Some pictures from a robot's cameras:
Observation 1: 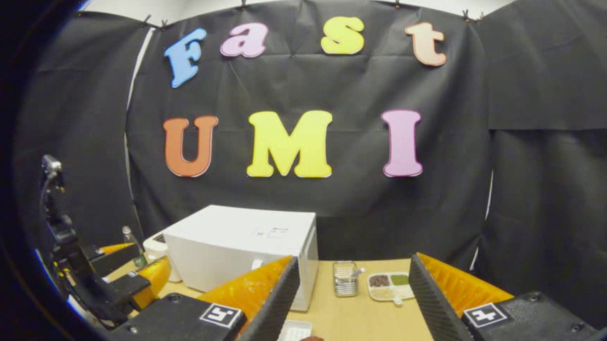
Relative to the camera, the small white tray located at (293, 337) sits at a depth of 39.6 cm.
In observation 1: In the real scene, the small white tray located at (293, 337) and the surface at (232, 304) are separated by 48.6 cm, point to point.
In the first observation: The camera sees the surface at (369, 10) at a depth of 79.7 cm.
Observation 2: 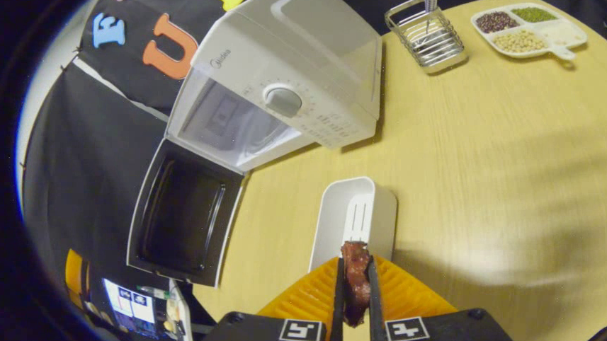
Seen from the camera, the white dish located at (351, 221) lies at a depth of 23.9 cm.
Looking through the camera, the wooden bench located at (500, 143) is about 15.8 cm away.
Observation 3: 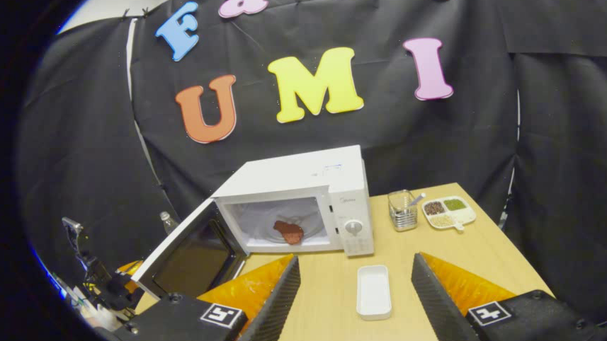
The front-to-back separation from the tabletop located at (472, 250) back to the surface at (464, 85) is 26.0 cm.
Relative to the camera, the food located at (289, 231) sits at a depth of 68.4 cm.
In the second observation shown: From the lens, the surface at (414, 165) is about 23.5 cm away.
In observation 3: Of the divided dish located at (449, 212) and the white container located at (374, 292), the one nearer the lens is the white container.
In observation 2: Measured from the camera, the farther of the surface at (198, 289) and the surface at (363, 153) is the surface at (198, 289).
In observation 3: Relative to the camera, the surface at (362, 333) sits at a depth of 33.3 cm.
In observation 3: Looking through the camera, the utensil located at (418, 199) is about 55.5 cm away.
